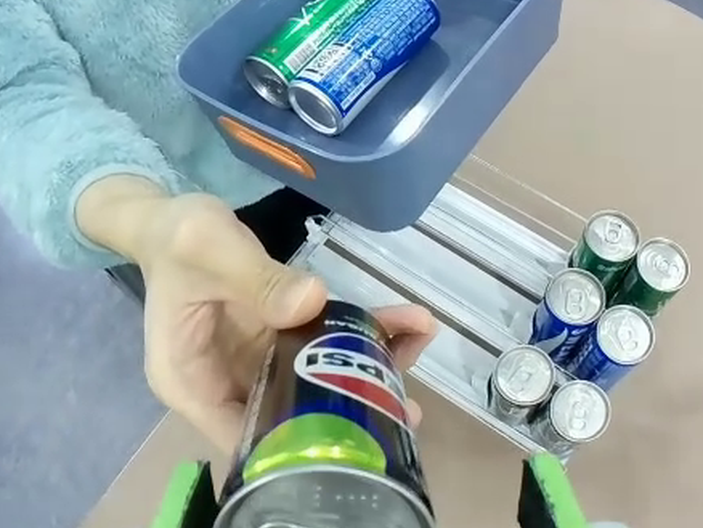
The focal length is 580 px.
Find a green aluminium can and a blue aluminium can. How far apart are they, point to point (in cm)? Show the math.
Green aluminium can: pixel (273, 66), depth ≈ 39.0 cm
Blue aluminium can: pixel (329, 92), depth ≈ 37.6 cm
Difference across the image ≈ 4.9 cm
Depth difference = 39.0 - 37.6 = 1.4 cm
Total distance = √(difference across the image² + depth difference²) = √(4.9² + 1.4²) = 5.1 cm
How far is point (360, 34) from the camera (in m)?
0.39
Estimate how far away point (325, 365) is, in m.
0.17
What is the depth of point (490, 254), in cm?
63.9
